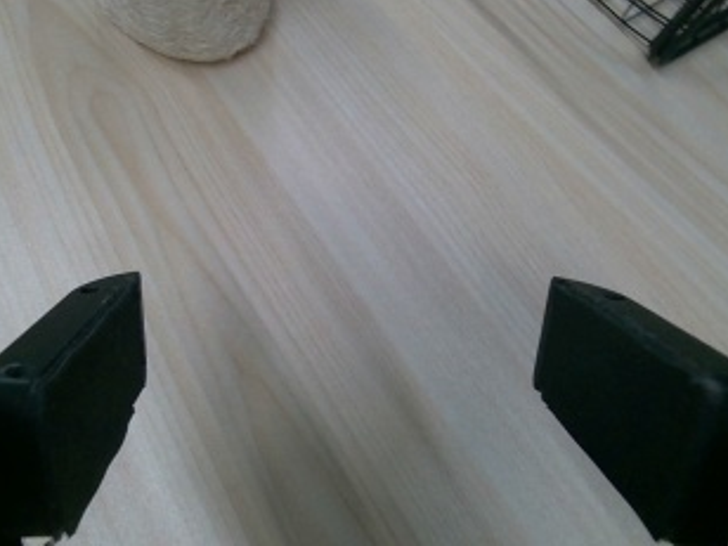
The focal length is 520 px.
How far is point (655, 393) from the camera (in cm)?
6.8
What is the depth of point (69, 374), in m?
0.068
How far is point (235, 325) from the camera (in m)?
0.147
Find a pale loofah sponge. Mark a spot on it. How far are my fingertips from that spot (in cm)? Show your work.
Where the fingertips would meet: pixel (330, 292), depth ≈ 11.2 cm
Pale loofah sponge: pixel (195, 20), depth ≈ 15.9 cm
Ahead = object depth - fingertip depth = 15.9 - 11.2 = 4.7 cm
Right of the fingertips ≈ -3.8 cm
Down from the fingertips ≈ -8.2 cm
Total distance = √(ahead² + right² + down²) = √(4.7² + (-3.8)² + (-8.2)²) = 10.2 cm
